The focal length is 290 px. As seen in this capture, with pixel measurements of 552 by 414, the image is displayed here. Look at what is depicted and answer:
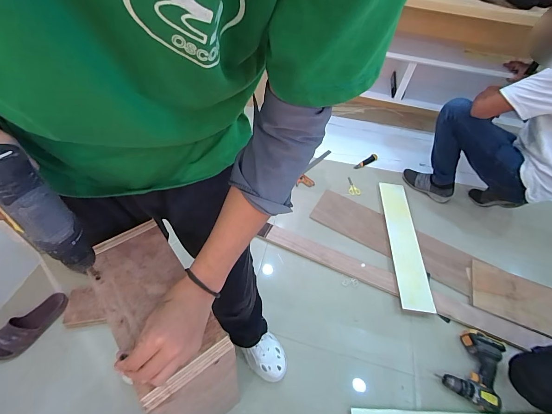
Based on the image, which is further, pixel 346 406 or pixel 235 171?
pixel 346 406

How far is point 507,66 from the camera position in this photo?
4.851 ft

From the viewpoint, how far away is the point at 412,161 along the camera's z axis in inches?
63.67

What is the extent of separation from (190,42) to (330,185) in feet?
4.447

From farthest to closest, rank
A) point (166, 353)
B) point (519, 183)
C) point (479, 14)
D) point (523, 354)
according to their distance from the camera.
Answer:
point (479, 14) > point (519, 183) > point (523, 354) > point (166, 353)

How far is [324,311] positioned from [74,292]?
0.930 m

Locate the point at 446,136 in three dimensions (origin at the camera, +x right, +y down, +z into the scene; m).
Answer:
(0.739, -0.306, 1.274)

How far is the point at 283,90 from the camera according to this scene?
0.249m

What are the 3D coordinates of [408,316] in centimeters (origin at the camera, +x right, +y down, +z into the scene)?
(49.1, 40.8, 108.7)

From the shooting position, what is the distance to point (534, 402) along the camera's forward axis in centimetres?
81.1

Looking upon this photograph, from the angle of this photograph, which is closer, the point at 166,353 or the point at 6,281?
the point at 166,353

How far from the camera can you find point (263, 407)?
900mm

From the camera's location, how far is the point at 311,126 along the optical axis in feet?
0.937

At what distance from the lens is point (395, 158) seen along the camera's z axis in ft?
5.569

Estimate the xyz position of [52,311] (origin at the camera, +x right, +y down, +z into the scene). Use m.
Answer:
(-0.780, 0.365, 0.985)

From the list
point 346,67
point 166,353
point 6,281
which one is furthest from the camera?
point 6,281

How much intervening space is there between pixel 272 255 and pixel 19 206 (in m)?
0.996

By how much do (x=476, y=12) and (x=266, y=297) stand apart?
1.551 meters

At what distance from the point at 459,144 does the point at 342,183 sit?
1.780 feet

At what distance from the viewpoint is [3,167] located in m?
0.244

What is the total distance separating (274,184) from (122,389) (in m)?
1.016

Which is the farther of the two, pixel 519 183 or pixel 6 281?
pixel 519 183

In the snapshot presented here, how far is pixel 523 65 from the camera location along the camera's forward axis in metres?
1.392
